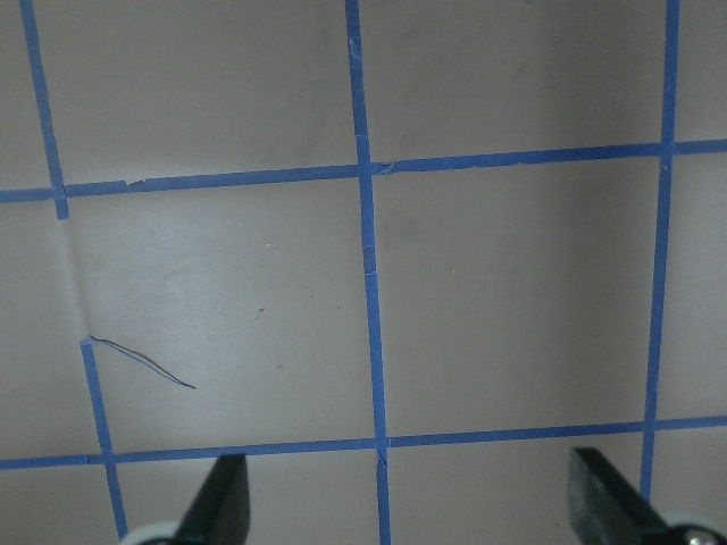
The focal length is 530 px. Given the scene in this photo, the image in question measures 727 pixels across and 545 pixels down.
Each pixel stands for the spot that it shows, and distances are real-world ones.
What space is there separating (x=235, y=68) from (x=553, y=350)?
1.134ft

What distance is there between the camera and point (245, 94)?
40.7 cm

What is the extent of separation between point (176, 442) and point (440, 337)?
253mm

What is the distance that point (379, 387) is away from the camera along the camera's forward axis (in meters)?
0.461

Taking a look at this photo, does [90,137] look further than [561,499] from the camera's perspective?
No

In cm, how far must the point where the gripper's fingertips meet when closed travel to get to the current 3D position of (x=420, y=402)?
31.1

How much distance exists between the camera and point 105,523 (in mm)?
491

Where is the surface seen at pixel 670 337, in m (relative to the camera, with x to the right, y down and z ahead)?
(0.260, 0.056, 0.450)

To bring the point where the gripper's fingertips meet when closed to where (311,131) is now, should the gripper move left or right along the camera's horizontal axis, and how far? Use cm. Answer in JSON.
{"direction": "left", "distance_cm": 5.4}

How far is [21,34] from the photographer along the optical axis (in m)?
0.397

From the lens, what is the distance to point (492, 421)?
1.534 feet

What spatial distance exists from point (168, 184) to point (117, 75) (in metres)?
0.089

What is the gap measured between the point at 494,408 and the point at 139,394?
12.28 inches

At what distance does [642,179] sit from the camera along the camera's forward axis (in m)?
0.420

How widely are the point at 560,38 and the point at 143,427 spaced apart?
472 millimetres

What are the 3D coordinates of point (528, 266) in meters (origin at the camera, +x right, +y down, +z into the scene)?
(0.134, -0.005, 0.436)

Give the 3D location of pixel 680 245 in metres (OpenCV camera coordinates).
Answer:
(0.258, -0.022, 0.432)

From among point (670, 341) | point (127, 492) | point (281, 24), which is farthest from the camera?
point (127, 492)

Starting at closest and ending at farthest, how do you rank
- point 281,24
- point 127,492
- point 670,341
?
point 281,24
point 670,341
point 127,492

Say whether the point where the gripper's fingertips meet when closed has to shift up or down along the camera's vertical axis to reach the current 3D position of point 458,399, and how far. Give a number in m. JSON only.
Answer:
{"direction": "down", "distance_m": 0.053}

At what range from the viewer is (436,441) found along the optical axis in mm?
472

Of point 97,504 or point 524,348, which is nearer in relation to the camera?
point 524,348

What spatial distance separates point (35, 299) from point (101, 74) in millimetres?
194

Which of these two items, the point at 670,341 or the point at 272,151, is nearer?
the point at 272,151

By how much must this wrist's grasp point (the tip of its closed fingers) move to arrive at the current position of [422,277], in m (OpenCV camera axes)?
(0.035, -0.053, 0.279)

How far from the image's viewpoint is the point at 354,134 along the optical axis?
413 millimetres

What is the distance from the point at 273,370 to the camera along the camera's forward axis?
457 mm
